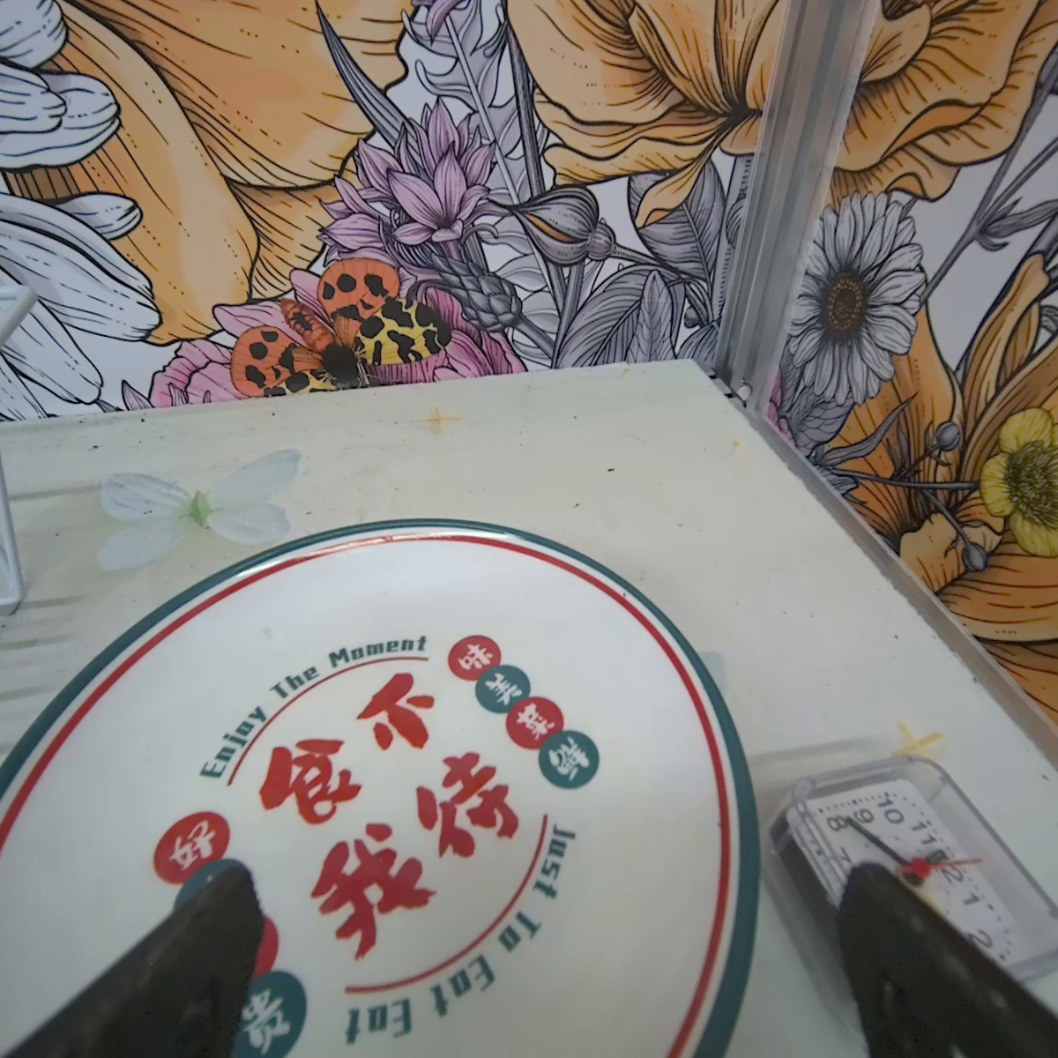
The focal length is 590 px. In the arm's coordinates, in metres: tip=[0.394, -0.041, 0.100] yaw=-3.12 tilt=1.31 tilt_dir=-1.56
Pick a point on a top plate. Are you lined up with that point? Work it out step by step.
Top plate: pixel (417, 718)
Spot straight below the gripper: (540, 1009)
Error right in the image ≈ -0.039 m
Error up in the image ≈ 0.075 m
Image right, in the arm's axes = (cos(yaw), sin(yaw)) = (cos(-3.12), sin(-3.12)) = (-1.000, -0.022)
Image up, in the arm's axes = (-sin(yaw), cos(yaw)) = (0.022, -1.000)
Move = error right × image right + error up × image up = -0.039 × (-1.000, -0.022) + 0.075 × (0.022, -1.000) = (0.041, -0.074) m
Goal = tip + move = (0.394, -0.041) + (0.041, -0.074) = (0.435, -0.115) m
Length of the move = √(0.041² + (-0.074)²) = 0.085 m
Lined up (within 0.02 m)? 0.085 ≥ 0.02, so no
